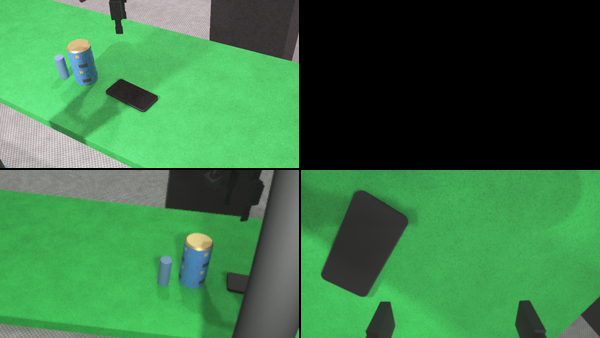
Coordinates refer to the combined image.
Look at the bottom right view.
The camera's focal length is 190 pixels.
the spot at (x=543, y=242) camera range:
25.3cm
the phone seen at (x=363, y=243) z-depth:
24.4cm
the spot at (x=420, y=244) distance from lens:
25.3cm
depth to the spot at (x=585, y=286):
28.3cm
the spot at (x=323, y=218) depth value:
23.8cm
